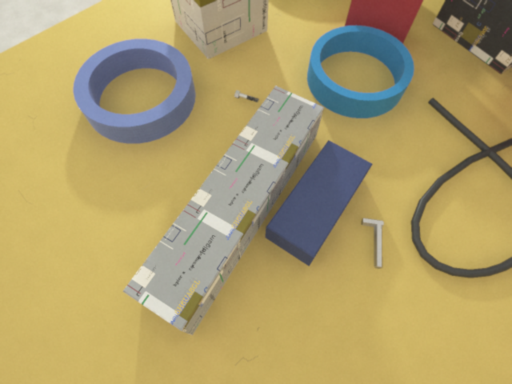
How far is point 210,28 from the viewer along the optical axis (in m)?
0.314

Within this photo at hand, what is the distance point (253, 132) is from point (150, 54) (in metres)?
0.143

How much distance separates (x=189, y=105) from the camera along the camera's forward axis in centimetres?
30.4

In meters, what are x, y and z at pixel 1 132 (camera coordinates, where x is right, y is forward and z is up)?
(-0.224, 0.303, 0.052)

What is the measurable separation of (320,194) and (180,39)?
227 millimetres

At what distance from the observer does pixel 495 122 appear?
310mm

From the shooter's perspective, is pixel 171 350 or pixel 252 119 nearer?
pixel 171 350

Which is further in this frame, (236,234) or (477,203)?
(477,203)

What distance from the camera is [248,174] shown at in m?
0.239

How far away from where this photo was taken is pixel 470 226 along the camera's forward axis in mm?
266

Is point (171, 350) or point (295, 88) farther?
point (295, 88)

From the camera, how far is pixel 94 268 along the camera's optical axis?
0.821 ft

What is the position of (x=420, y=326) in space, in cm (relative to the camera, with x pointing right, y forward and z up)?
(11.2, 23.4, -9.1)

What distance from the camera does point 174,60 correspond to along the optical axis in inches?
12.16

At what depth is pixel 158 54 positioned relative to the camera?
31.7cm

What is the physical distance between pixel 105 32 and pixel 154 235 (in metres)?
0.236

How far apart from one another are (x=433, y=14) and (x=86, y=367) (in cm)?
45.7
